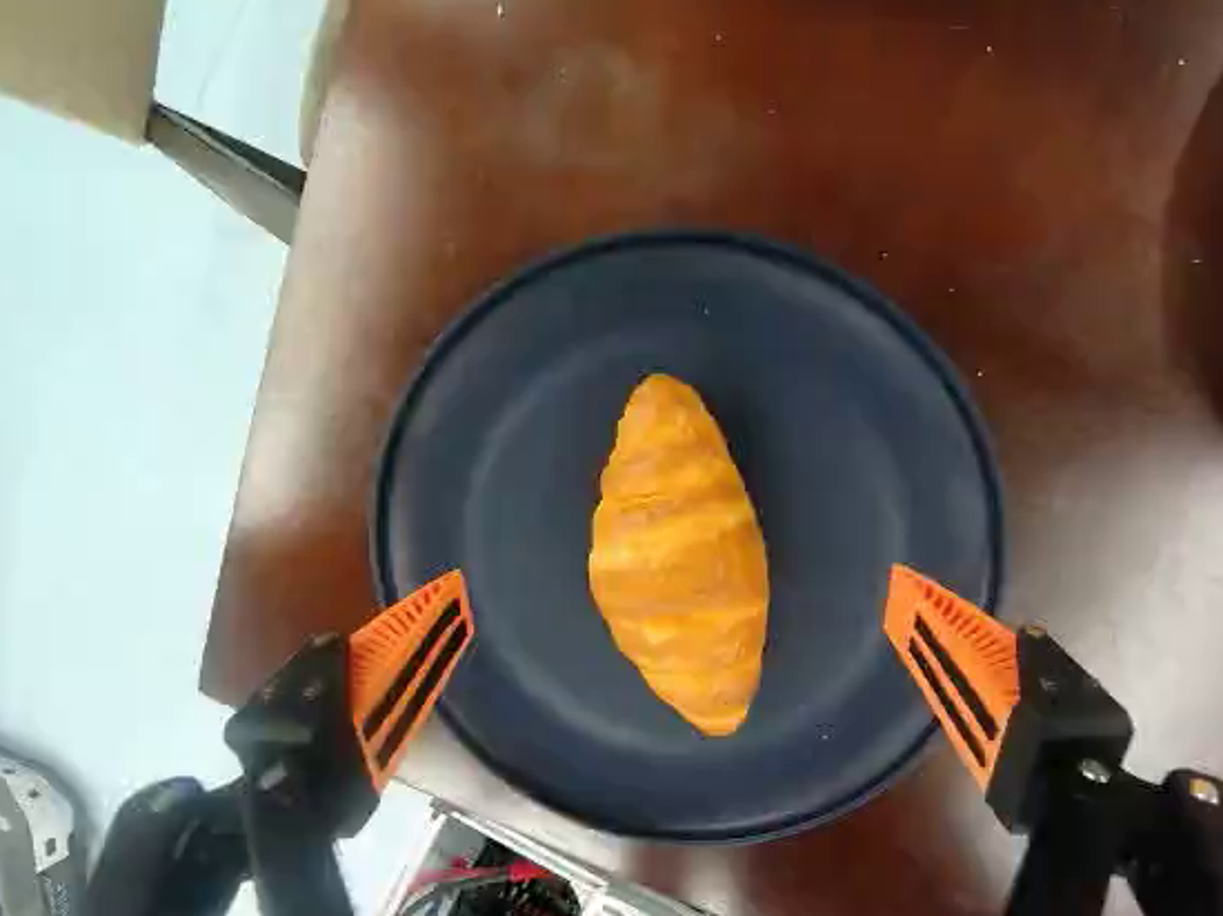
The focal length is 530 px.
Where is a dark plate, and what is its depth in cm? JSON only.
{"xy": [857, 459], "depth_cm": 21.0}
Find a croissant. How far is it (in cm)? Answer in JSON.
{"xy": [683, 556], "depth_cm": 18.2}
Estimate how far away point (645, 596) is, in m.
0.185
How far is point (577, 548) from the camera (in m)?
0.231
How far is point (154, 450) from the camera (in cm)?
108.3
